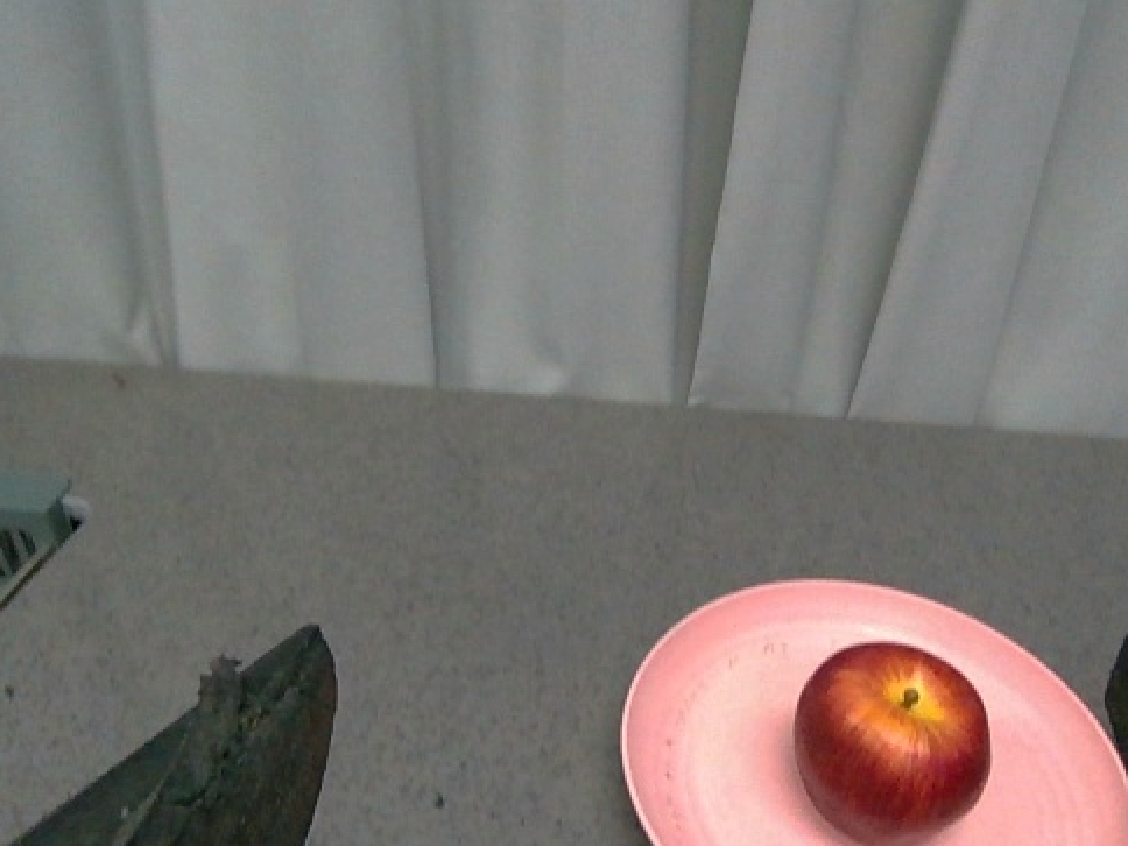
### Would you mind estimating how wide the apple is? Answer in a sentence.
The estimated width of the apple is 3 inches.

